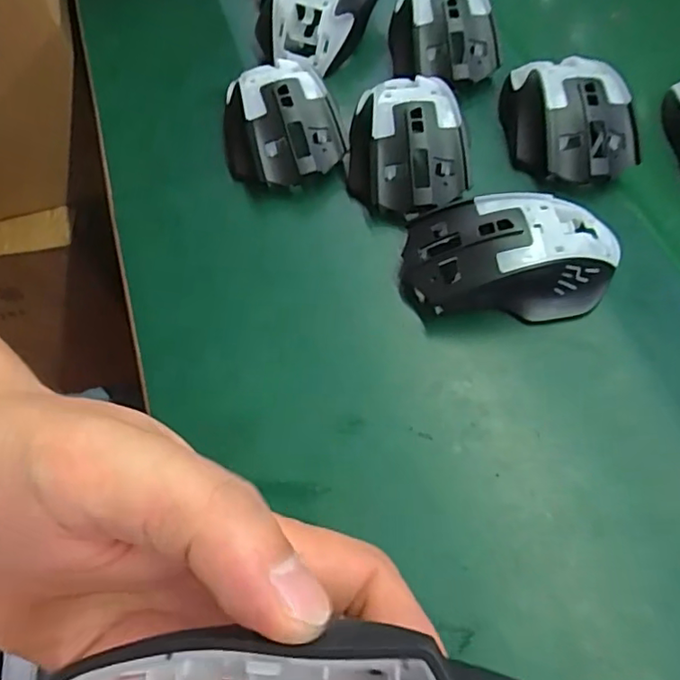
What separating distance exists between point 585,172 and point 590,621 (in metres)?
0.24

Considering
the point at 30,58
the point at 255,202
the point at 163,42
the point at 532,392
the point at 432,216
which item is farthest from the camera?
the point at 30,58

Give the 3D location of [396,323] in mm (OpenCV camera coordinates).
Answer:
(31, -9, 322)

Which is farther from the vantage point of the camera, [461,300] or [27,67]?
[27,67]

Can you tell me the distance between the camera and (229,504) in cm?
12.9

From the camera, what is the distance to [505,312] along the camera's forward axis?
12.25 inches

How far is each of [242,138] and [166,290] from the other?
0.11m

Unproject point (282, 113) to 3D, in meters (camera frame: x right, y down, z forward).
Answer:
(-0.035, -0.138, 0.355)

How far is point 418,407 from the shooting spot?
29.2 centimetres

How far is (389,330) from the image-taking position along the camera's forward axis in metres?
0.32

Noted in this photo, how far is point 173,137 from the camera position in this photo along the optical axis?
1.347 ft

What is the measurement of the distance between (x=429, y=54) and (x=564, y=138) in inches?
4.50

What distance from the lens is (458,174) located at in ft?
1.12

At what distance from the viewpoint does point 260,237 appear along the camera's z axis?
1.186 feet

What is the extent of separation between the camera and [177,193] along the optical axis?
15.06 inches

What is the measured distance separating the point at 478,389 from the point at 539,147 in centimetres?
15.9

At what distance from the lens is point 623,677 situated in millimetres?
232

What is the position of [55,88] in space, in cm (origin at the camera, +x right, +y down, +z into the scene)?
(-26.3, -23.2, 53.9)

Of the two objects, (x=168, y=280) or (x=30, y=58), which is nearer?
(x=168, y=280)

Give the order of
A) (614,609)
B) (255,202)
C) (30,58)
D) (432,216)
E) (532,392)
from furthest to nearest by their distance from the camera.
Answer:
1. (30,58)
2. (255,202)
3. (432,216)
4. (532,392)
5. (614,609)

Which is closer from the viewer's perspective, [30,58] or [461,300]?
[461,300]

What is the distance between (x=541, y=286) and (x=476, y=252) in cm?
3.8

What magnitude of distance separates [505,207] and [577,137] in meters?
0.08
